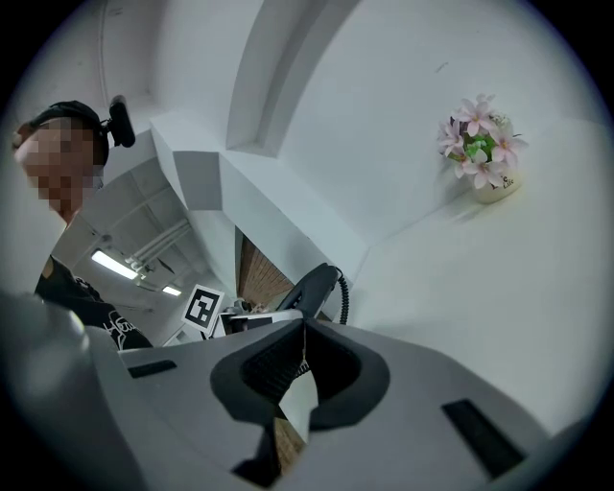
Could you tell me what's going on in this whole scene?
A wide fisheye view looks past a grey and black gripper into a mostly white room. A small pot of pink flowers sits on a white surface on the right, and a dark telephone handset with a coiled cord is near the middle. On the left is a person in dark clothing with a blurred face, along with ceiling lights and a square black-and-white marker.
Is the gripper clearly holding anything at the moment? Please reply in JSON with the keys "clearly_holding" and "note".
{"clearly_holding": null, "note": "No object is clearly held; a pale shape shows in the gap between the dark jaws, but it may just be background."}
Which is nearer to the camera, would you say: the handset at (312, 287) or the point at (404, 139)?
The handset at (312, 287)
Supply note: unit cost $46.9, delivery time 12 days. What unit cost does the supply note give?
The supply note gives a unit cost of $46.9.
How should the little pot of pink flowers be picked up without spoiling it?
Grip it gently by the pot and keep it upright, so the petals aren't crushed or bent.
